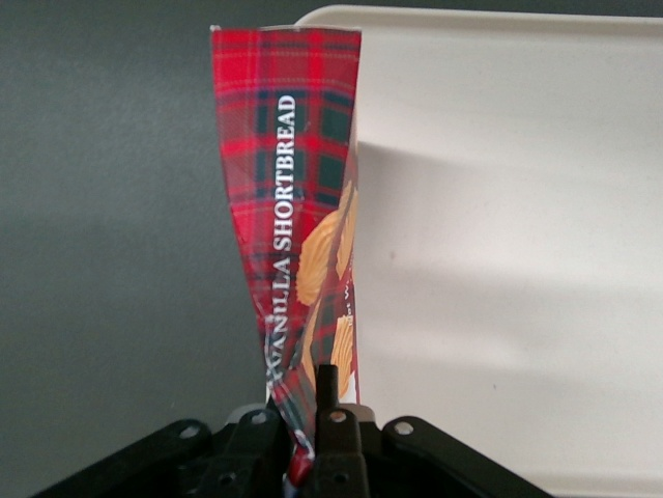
Quick sanity check: pixel <263, 74> more than 0.06 meters out from the camera?
yes
Quick sanity check: pixel <599, 371> more than 0.5 meters out from the camera?
no
Quick sanity check: the box @ <296, 206> more than 0.056 meters out from the camera?
yes
